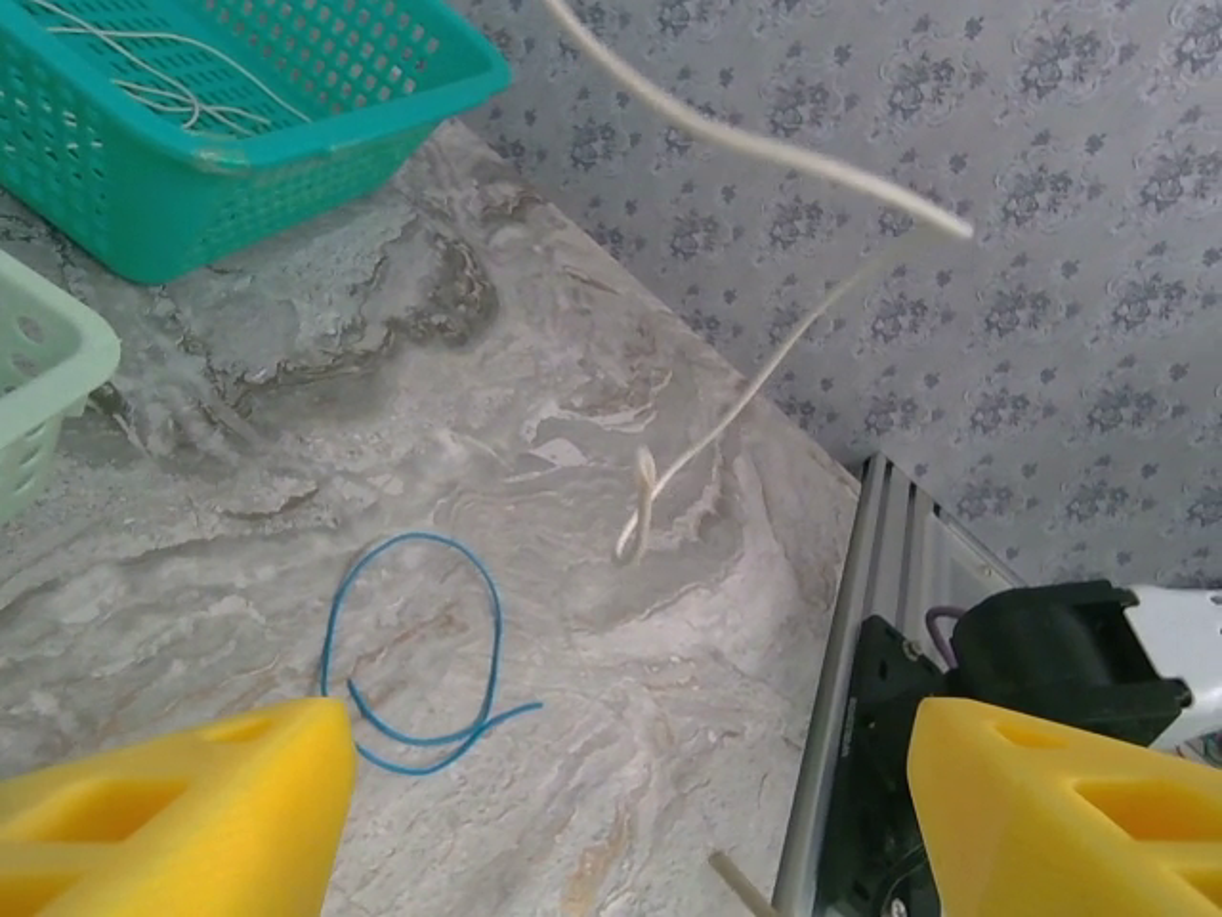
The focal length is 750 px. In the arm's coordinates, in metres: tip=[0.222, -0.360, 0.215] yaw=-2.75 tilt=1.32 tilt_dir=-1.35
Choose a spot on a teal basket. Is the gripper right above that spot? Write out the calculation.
Teal basket: pixel (159, 190)
Spot straight below the gripper: below the image
Error right in the image ≈ -0.133 m
Error up in the image ≈ 0.223 m
Image right, in the arm's axes = (cos(yaw), sin(yaw)) = (cos(-2.75), sin(-2.75)) = (-0.924, -0.382)
Image up, in the arm's axes = (-sin(yaw), cos(yaw)) = (0.382, -0.924)
Move = error right · image right + error up · image up = -0.133 · (-0.924, -0.382) + 0.223 · (0.382, -0.924) = (0.208, -0.155) m
New position = tip + move = (0.222, -0.360) + (0.208, -0.155) = (0.430, -0.515) m
Length of the move = √(0.208² + (-0.155)²) = 0.259 m
Lined up (within 0.02 m)? 0.259 ≥ 0.02, so no
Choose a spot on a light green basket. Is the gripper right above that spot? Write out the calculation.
Light green basket: pixel (58, 344)
Spot straight below the gripper: below the image
Error right in the image ≈ -0.122 m
Error up in the image ≈ 0.134 m
Image right, in the arm's axes = (cos(yaw), sin(yaw)) = (cos(-2.75), sin(-2.75)) = (-0.924, -0.382)
Image up, in the arm's axes = (-sin(yaw), cos(yaw)) = (0.382, -0.924)
Move = error right · image right + error up · image up = -0.122 · (-0.924, -0.382) + 0.134 · (0.382, -0.924) = (0.164, -0.077) m
New position = tip + move = (0.222, -0.360) + (0.164, -0.077) = (0.386, -0.437) m
Length of the move = √(0.164² + (-0.077)²) = 0.181 m
Lined up (within 0.02 m)? 0.181 ≥ 0.02, so no
